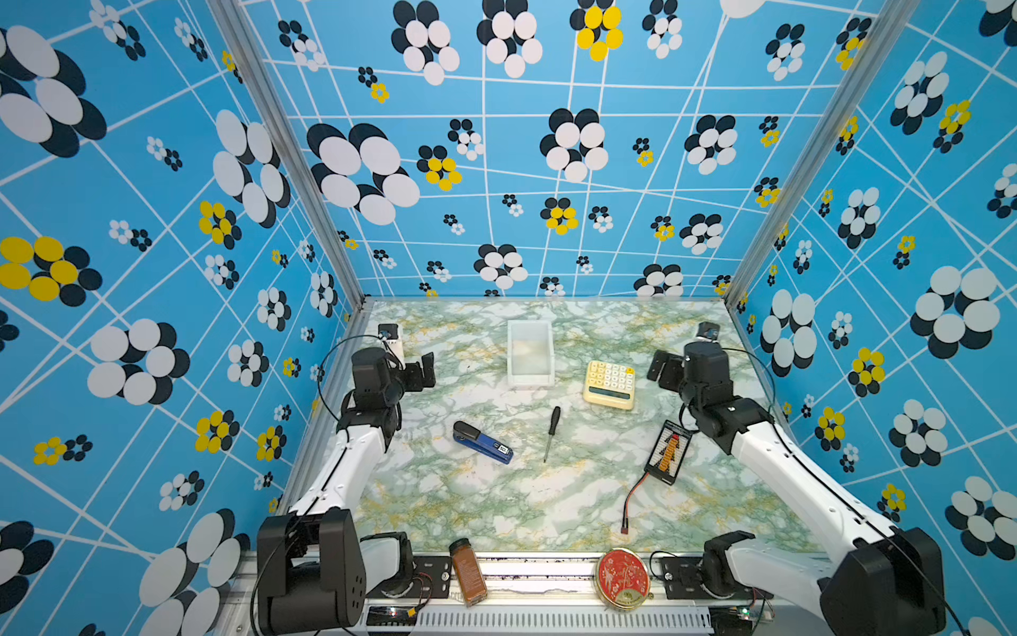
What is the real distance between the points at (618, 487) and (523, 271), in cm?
66.1
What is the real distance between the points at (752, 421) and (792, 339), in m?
0.566
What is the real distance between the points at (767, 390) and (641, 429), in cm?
40.4
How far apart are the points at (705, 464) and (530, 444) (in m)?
0.408
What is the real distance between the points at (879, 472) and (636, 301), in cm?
69.0
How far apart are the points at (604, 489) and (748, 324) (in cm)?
70.2
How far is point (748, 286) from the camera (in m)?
1.175
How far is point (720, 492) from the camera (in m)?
0.854
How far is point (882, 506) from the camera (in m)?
0.745
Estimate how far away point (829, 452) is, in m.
0.879
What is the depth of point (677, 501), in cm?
84.5
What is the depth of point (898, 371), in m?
0.720
